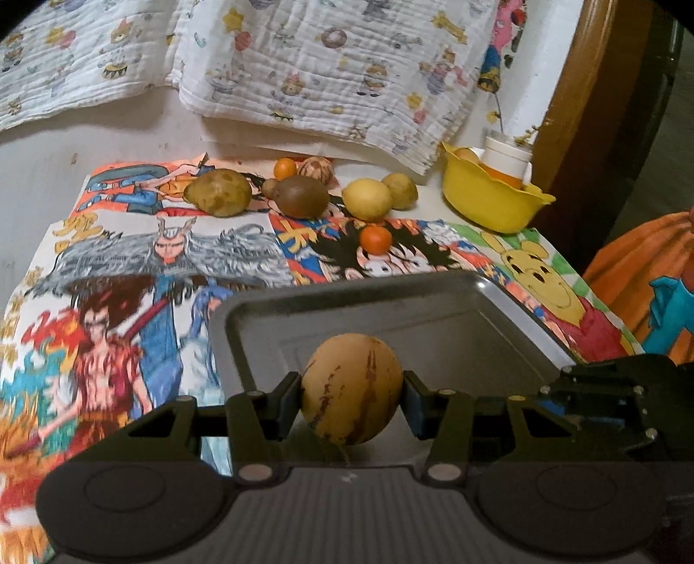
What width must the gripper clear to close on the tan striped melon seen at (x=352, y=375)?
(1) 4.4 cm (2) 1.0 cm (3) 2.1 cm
(1)
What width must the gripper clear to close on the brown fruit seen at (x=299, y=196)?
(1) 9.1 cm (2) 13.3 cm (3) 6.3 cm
(3)
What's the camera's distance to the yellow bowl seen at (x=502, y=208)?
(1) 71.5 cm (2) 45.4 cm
(2)
